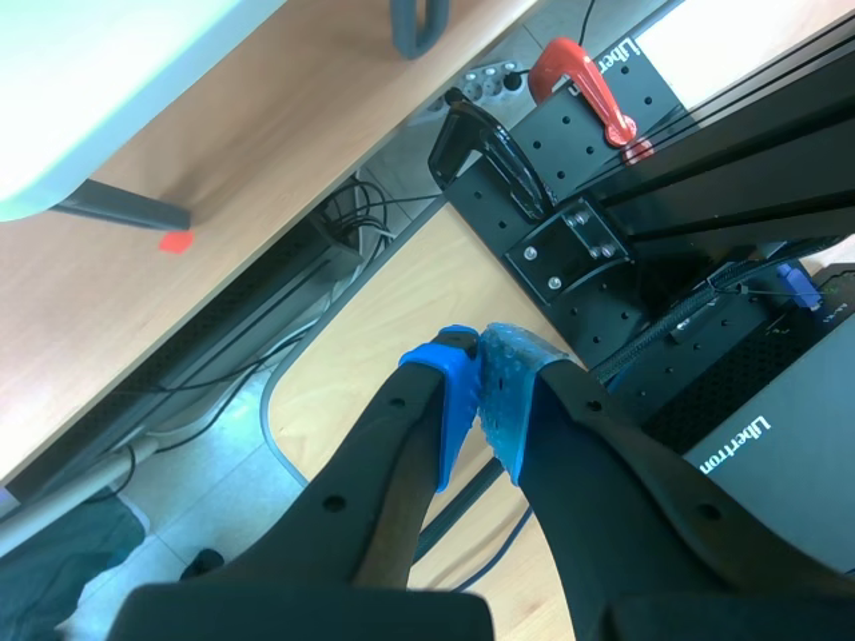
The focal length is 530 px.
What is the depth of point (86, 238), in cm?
41.8
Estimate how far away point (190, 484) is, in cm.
117.1
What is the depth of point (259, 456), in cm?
117.2
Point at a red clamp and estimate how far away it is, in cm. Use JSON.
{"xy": [563, 60], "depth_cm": 39.7}
